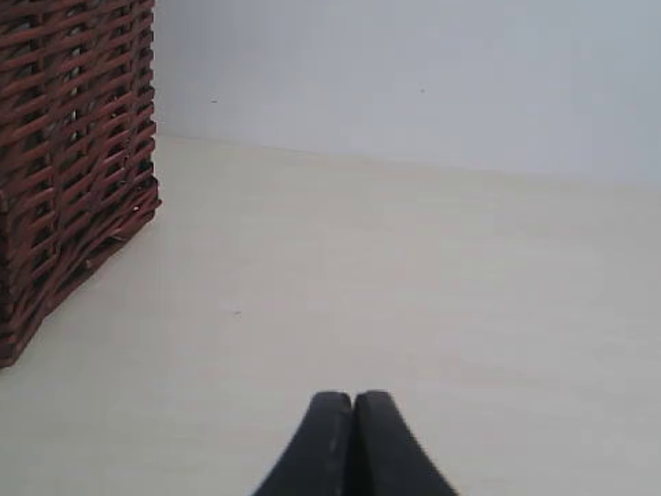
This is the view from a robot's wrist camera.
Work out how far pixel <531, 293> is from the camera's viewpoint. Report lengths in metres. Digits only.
0.496

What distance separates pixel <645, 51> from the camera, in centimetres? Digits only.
65.5

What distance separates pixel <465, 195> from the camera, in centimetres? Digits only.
63.1

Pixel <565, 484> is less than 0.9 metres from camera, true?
yes

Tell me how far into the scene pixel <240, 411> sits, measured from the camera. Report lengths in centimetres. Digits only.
35.7

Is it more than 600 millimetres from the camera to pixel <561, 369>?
no

